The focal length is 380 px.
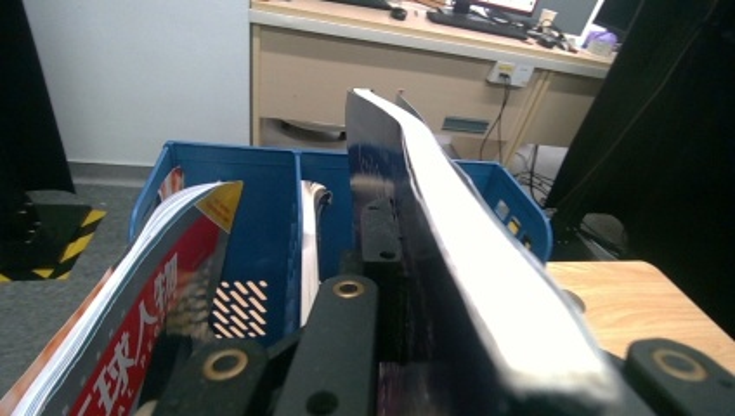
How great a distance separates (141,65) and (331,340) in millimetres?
1520

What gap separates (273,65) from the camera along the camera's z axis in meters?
1.36

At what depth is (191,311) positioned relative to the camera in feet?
0.90

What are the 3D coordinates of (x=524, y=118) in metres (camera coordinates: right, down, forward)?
(0.696, -0.400, 1.675)

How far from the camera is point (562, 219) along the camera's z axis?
65.87 inches

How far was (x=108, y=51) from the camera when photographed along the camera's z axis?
1229 millimetres

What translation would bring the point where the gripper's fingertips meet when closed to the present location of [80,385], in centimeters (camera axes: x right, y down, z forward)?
(-11.7, 5.9, 2.5)

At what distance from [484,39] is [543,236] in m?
1.44

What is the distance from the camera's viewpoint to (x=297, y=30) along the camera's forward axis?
1294 mm

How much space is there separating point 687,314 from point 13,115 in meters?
1.63

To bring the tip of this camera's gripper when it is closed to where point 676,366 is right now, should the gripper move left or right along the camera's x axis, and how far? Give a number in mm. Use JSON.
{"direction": "right", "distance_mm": 38}

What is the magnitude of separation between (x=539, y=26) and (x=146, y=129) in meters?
1.80

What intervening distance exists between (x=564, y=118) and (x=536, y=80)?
27.1 centimetres

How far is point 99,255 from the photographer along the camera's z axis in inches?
47.85

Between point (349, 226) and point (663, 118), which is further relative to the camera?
point (663, 118)

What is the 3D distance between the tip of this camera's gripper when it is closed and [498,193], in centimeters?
21.8

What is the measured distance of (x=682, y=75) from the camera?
126.8 centimetres

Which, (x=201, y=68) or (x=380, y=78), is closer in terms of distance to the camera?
(x=201, y=68)

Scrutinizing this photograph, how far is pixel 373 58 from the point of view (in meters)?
1.39

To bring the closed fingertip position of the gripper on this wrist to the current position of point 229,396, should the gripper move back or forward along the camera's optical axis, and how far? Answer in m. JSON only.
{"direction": "back", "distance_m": 0.059}

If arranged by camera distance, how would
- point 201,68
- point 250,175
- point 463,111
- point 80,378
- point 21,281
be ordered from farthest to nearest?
point 463,111
point 201,68
point 21,281
point 250,175
point 80,378

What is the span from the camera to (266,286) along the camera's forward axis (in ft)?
1.12

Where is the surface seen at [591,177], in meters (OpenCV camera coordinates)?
(0.911, -0.124, 1.526)

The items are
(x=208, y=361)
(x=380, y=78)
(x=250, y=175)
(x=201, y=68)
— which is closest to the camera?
(x=208, y=361)

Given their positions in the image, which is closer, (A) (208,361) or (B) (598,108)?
(A) (208,361)

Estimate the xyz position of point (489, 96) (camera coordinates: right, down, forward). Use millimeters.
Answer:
(508, -470, 1574)

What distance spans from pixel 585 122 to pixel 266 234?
1.49m
